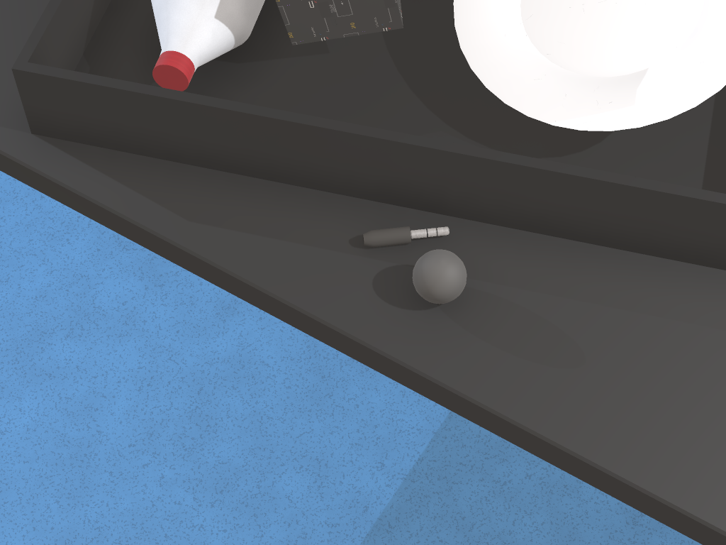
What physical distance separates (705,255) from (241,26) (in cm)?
41.2

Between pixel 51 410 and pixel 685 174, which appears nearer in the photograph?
pixel 685 174

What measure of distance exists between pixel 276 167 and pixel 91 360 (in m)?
0.757

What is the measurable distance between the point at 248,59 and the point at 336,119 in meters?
0.101

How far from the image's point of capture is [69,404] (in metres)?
1.694

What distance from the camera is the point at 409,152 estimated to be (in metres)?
1.001

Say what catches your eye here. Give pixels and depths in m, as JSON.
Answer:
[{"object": "plug", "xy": [399, 235], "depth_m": 1.024}]

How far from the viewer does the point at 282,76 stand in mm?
1134

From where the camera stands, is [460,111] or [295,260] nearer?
[295,260]

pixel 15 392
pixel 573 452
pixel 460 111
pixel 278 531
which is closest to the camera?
pixel 573 452

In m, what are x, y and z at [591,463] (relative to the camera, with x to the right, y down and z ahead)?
(0.156, 0.131, 0.925)

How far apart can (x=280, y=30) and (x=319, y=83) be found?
0.071 metres

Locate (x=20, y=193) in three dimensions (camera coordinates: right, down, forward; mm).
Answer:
(-478, -111, 1893)

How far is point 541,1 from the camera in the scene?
1094mm

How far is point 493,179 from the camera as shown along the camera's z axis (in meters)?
1.002

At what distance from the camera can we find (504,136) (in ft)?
3.587

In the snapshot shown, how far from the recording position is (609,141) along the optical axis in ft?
3.575

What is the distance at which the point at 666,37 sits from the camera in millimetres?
1055
